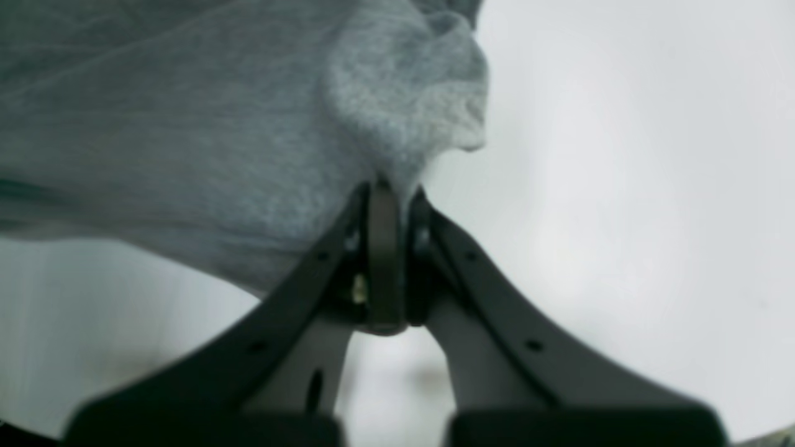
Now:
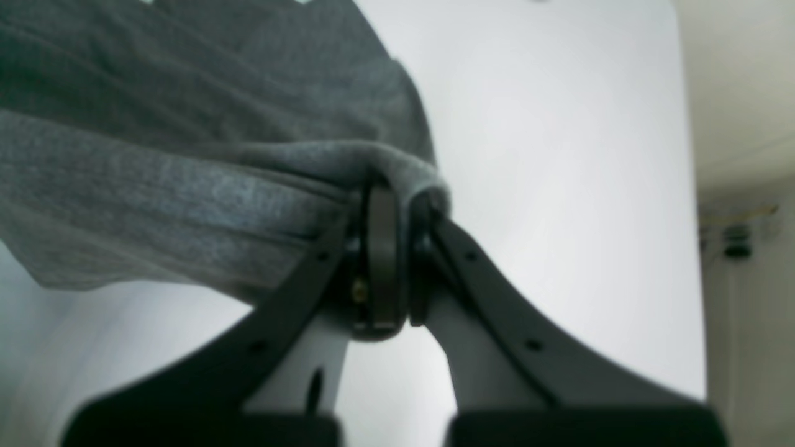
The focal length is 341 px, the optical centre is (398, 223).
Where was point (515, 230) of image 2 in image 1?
out of view
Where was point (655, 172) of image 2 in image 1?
out of view
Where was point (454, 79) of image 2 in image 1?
out of view
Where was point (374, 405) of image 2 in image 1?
[496, 228]
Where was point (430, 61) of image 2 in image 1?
out of view
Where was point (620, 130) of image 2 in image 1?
out of view
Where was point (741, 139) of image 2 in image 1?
out of view
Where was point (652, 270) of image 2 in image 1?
out of view
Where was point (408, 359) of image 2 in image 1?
[525, 165]
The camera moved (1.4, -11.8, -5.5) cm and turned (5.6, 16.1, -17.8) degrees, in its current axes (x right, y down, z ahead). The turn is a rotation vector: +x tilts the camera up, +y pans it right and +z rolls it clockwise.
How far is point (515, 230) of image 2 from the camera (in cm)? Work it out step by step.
Same point in image 1: out of view, so can't triangulate
Depth by eye ≈ 35.2 cm
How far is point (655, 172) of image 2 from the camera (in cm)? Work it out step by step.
Same point in image 1: out of view, so can't triangulate
Depth by eye ≈ 40.6 cm
